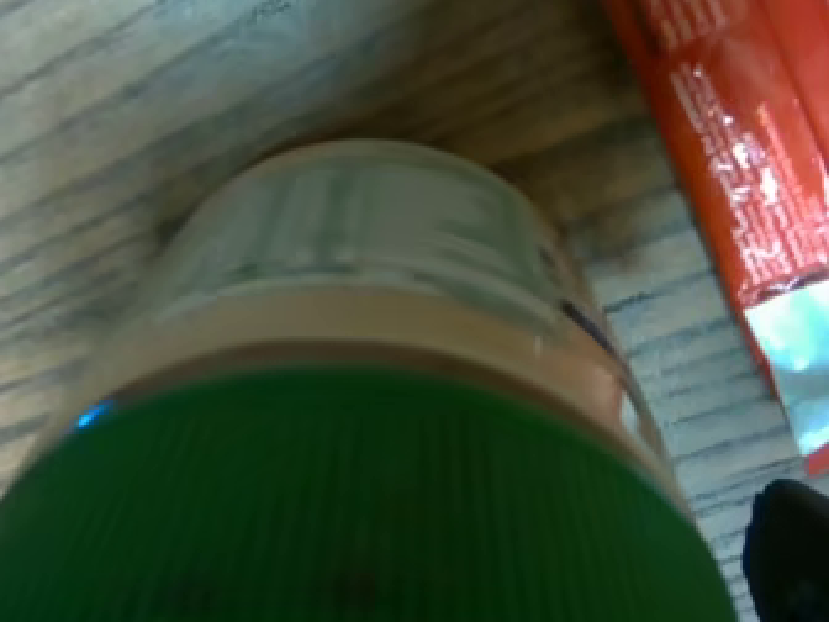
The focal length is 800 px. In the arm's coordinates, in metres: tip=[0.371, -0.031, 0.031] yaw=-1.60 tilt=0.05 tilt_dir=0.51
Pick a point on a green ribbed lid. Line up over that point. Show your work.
Green ribbed lid: at (334, 514)
Going straight down, the gripper lands at: (373, 350)
Gap right in the image: about -0.002 m
Gap up in the image: about 0.029 m, after correcting for the viewing angle (in raw pixels, the point is below the landing spot)
Image right, in the arm's axes = (cos(yaw), sin(yaw)) = (cos(-1.60), sin(-1.60)) = (-0.029, -1.000)
Image up, in the arm's axes = (-sin(yaw), cos(yaw)) = (1.000, -0.029)
Move = gap right * image right + gap up * image up = -0.002 * (-0.029, -1.000) + 0.029 * (1.000, -0.029) = (0.029, 0.001) m
New position = tip + move = (0.371, -0.031) + (0.029, 0.001) = (0.400, -0.030) m
Distance to move = sqrt(0.029^2 + 0.001^2) = 0.029 m
Lined up to begin with (within 0.02 m)? 0.029 >= 0.02, so no
